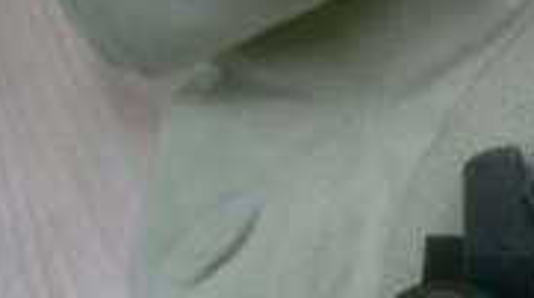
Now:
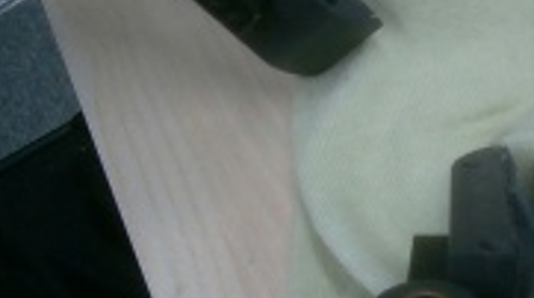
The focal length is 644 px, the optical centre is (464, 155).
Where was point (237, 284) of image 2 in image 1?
[40, 250]
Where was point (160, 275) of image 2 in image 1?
out of view
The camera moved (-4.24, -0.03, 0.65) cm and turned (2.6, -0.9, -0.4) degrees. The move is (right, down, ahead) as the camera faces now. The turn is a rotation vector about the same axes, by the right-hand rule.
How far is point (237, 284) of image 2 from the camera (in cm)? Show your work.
Match in image 1: (40, 250)
Lens distortion: small
Corrected for the turn = (40, 250) rotated by (-2.6, 0.9, 0.4) degrees = (50, 276)
Shift in x = 50 - 237 = -187 px
Pixels from centre = 50 - 464 = -414 px
Depth = (focal length · move right - pixels from centre · move ahead) / shift = (644 · (-4.24) - (-414) · 0.65) / (-187) = (-2730.56 - (-269.1)) / (-187) = -2461.46 / (-187) = 13.2 cm
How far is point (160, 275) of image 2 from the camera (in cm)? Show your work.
Match in image 1: out of view, so can't triangulate
Depth ≈ 13.3 cm
